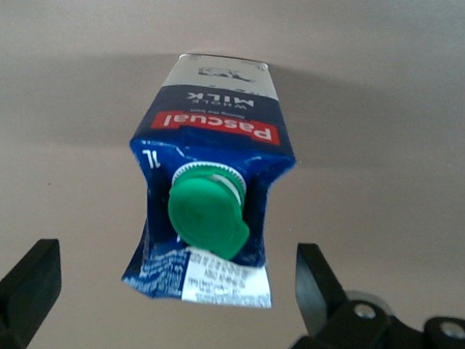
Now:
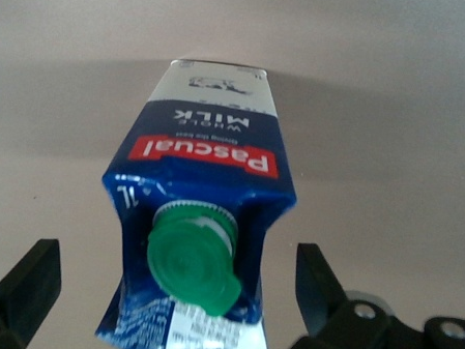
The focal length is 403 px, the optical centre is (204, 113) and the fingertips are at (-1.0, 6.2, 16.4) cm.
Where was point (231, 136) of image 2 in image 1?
[238, 112]
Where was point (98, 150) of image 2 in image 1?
[112, 138]
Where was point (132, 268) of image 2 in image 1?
[154, 220]
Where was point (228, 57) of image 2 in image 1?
[232, 52]
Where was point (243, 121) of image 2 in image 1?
[249, 102]
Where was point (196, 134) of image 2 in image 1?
[208, 110]
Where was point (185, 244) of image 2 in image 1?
[201, 197]
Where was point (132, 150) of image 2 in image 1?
[153, 121]
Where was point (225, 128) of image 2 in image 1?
[233, 107]
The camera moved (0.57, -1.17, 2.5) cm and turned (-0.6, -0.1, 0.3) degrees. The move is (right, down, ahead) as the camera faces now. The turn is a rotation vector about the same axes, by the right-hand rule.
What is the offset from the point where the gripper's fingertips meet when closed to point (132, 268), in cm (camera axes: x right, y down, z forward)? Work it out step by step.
In image 1: (154, 220)
Lens distortion: small
With the camera's turn undone = (154, 220) rotated by (0.6, 0.1, -0.3) degrees = (155, 216)
Parallax in y = 216 − 268 = -52 px
Pixels from centre = 216 − 113 = 103 px
Depth = (focal length × move down − pixels from centre × move ahead) ÷ parallax = (403 × (-1.17) − 103 × 2.5) ÷ (-52) = (-471.51 − 257.5) ÷ (-52) = -729.01 ÷ (-52) = 14.0 cm
Right of the camera = (x − centre x) × depth ÷ focal length = (132 − 204) × 14.0 ÷ 403 = -2.5 cm
Down from the camera = (y − centre y) × depth ÷ focal length = (268 − 113) × 14.0 ÷ 403 = 5.4 cm
From the fingertips = (right, down, depth) − fingertips = (-2.5, 5.4, 14.0) − (-1.0, 6.2, 16.4) = (-1.5, -0.8, -2.4) cm
Between the fingers? maybe
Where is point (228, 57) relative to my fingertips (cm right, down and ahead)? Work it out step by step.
In image 1: (232, 52)
Lens distortion: small
With the camera's turn undone = (232, 52) rotated by (0.6, 0.1, -0.3) degrees = (232, 48)
Parallax in y = 48 − 57 = -9 px, too small to triangulate
Depth ≈ 31.3 cm
Right of the camera = (x − centre x) × depth ÷ focal length = (228 − 204) × 31.3 ÷ 403 = 1.9 cm
Down from the camera = (y − centre y) × depth ÷ focal length = (57 − 113) × 31.3 ÷ 403 = -4.3 cm
From the fingertips = (right, down, depth) − fingertips = (1.9, -4.3, 31.3) − (-1.0, 6.2, 16.4) = (2.9, -10.5, 14.9) cm
Between the fingers? no
